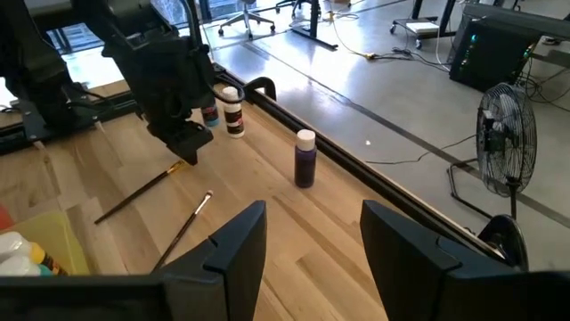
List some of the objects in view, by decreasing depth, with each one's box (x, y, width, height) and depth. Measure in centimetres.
office chair: [218, 0, 57, 40]; 337.4 cm
black computer tower: [448, 17, 93, 75]; 236.4 cm
black fan: [447, 83, 90, 185]; 132.2 cm
white capped paint bottle: [222, 86, 23, 52]; 54.6 cm
paintbrush: [94, 160, 90, 65]; 52.1 cm
purple paint bottle: [295, 129, 22, 59]; 43.1 cm
yellow plastic bin: [0, 211, 90, 64]; 34.6 cm
white capped paint bottle: [0, 232, 68, 44]; 28.6 cm

